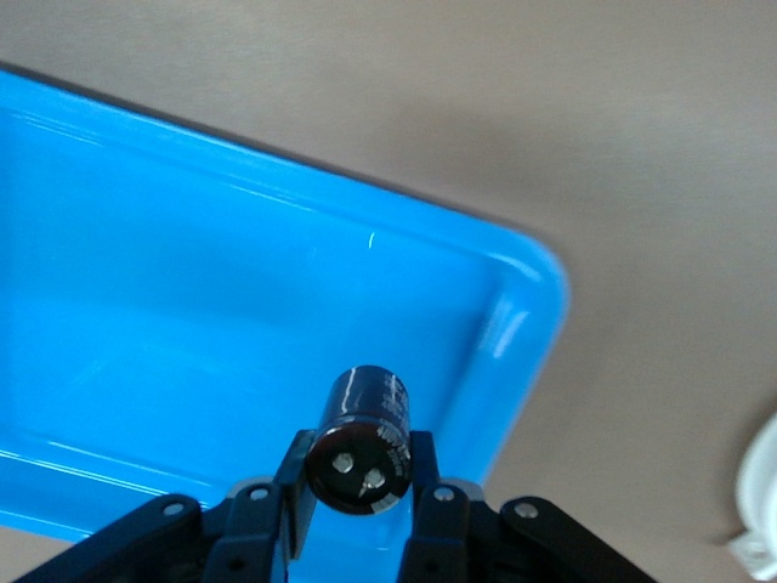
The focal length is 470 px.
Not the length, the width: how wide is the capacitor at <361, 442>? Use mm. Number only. 28
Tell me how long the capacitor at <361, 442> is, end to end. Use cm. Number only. 4.9
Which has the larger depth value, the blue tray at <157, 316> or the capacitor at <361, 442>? blue tray
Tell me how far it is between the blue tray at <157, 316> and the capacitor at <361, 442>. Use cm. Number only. 18.3
